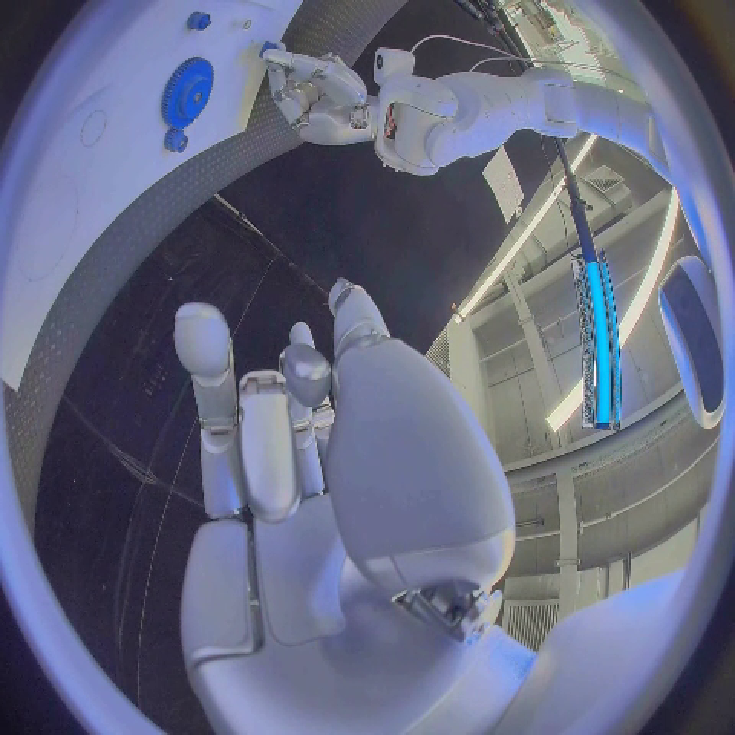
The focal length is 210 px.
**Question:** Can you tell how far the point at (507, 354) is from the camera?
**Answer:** Its depth is about 101.5 in.

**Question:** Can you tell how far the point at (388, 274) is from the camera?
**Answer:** Its depth is about 39.5 in.

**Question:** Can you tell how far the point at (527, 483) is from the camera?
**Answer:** Its depth is about 62.4 in.

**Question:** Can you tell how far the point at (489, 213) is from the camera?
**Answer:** Its depth is about 35.1 in.

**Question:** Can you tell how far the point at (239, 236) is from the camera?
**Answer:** Its depth is about 27.9 in.

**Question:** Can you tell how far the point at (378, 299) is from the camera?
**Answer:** Its depth is about 41.2 in.

